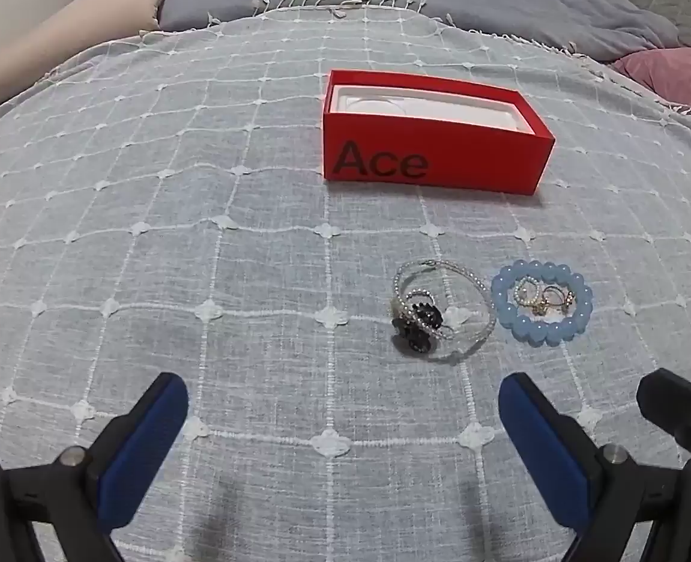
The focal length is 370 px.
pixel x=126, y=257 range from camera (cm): 23
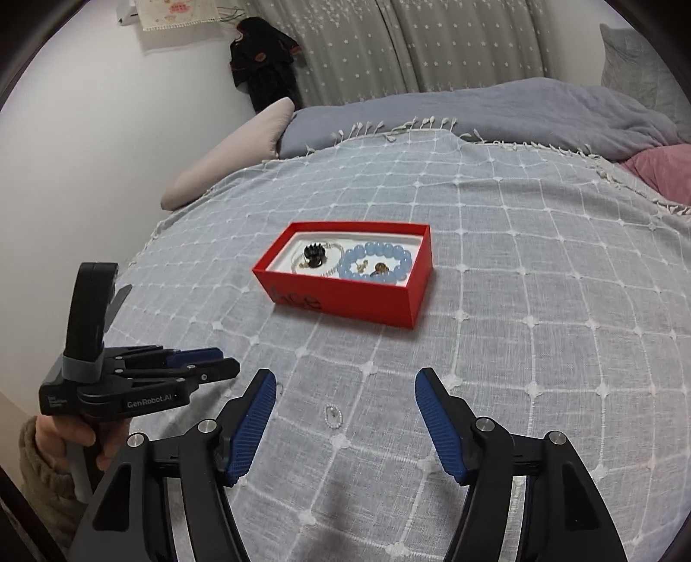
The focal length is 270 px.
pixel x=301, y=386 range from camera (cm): 24
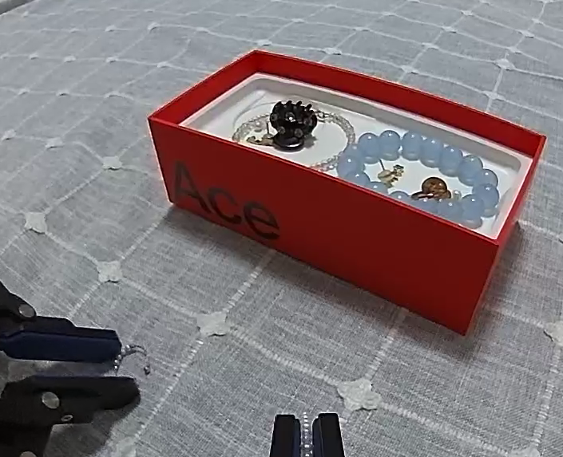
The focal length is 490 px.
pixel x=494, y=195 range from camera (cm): 20
